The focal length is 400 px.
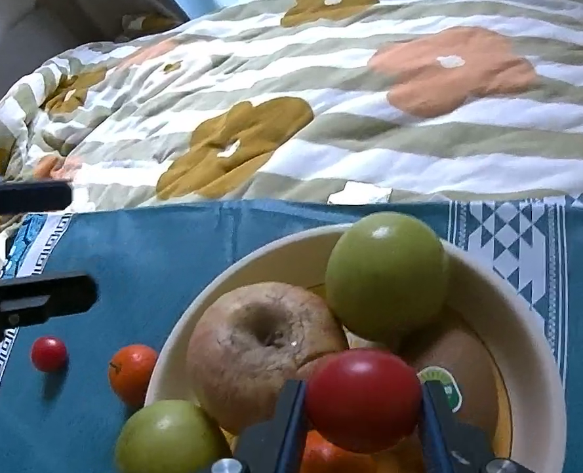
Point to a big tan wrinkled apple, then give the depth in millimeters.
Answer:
(261, 346), 152 millimeters

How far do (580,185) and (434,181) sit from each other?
0.19m

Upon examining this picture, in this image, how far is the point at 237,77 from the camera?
854mm

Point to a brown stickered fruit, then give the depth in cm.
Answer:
(464, 362), 14.2 cm

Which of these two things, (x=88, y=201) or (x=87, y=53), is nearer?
(x=88, y=201)

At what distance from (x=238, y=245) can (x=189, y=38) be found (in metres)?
1.03

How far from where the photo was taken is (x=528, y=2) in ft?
2.16

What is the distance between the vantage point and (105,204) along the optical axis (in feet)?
2.49

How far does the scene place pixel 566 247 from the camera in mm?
183

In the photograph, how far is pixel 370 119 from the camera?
59.8 cm

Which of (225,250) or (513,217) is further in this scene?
(225,250)

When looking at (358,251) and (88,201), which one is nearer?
(358,251)

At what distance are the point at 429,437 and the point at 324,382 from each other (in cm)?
3.2

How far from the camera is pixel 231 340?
155 mm

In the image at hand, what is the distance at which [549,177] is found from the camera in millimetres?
416

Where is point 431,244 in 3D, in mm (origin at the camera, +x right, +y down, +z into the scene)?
(57, 2, 158)

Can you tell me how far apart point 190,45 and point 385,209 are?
1.02 m

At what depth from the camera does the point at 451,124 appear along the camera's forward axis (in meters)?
0.55

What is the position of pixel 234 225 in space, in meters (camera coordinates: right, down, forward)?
(-0.041, -0.009, 0.291)
